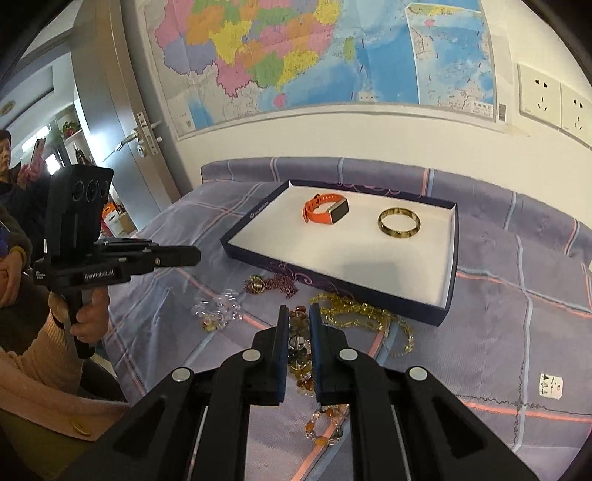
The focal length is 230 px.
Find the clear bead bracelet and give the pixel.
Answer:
(218, 309)

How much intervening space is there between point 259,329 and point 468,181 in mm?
388

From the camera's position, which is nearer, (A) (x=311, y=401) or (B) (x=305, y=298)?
(A) (x=311, y=401)

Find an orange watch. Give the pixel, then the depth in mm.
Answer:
[326, 212], 317 mm

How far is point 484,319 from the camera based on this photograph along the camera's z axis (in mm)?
168

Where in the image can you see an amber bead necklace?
[299, 364]

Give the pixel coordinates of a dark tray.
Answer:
(449, 259)

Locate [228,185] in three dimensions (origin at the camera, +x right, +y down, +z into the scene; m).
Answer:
(-0.172, -0.174, 0.527)

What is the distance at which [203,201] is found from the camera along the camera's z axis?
491 mm

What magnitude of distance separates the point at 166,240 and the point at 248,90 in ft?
1.247

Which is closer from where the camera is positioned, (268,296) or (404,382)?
(404,382)

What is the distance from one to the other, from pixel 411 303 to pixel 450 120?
0.304m

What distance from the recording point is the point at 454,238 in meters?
0.235

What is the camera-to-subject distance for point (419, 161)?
1.092 ft

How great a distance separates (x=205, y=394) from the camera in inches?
2.53

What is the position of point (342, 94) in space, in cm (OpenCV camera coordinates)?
(8.0, -28.9, 32.5)

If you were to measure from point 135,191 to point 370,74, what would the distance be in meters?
1.052

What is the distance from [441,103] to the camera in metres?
0.241

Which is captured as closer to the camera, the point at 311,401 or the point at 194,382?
the point at 194,382

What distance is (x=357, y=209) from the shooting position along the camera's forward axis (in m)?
0.343

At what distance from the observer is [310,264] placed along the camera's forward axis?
0.281 m
